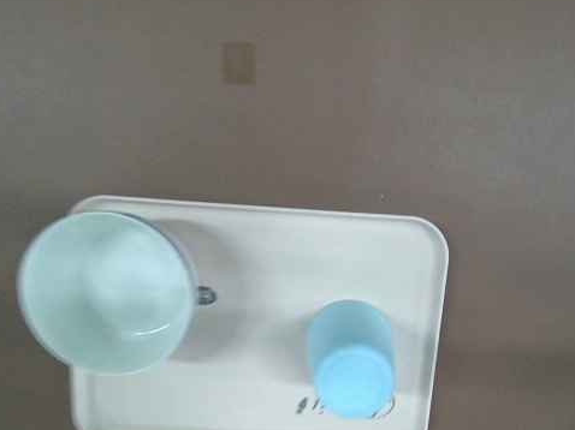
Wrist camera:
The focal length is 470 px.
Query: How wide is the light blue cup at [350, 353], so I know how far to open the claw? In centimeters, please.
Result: 6.1 cm
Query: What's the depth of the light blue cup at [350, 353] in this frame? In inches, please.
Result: 12.5 in
